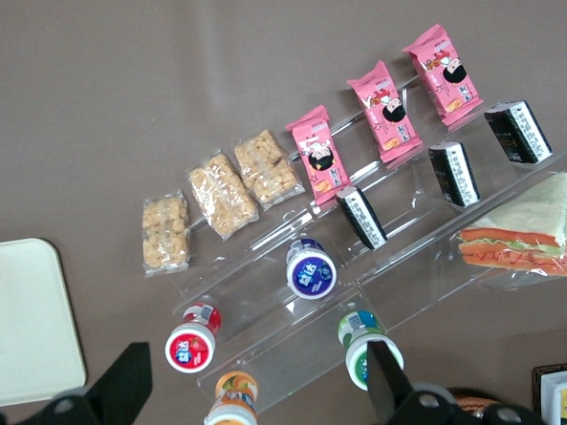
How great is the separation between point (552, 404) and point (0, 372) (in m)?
0.901

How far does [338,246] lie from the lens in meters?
0.577

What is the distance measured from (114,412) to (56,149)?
55.3cm

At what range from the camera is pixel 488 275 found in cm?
42.2

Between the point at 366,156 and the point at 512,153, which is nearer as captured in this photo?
the point at 512,153

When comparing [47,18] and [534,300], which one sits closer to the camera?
[47,18]

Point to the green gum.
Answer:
[360, 340]

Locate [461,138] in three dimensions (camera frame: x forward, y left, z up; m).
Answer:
(0.555, -0.269, 0.113)

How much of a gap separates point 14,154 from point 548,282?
2.831 ft

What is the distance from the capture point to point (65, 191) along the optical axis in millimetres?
561

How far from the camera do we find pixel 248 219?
0.516m

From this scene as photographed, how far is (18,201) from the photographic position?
0.562 m

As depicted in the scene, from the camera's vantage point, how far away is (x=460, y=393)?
0.618 m

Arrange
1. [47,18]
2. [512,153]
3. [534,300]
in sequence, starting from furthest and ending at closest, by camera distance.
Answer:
[534,300], [47,18], [512,153]

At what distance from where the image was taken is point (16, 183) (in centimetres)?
55.9

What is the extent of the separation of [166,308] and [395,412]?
55.0cm

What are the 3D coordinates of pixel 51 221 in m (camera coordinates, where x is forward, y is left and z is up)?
(0.566, 0.359, -0.013)

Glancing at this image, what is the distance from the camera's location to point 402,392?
102 mm
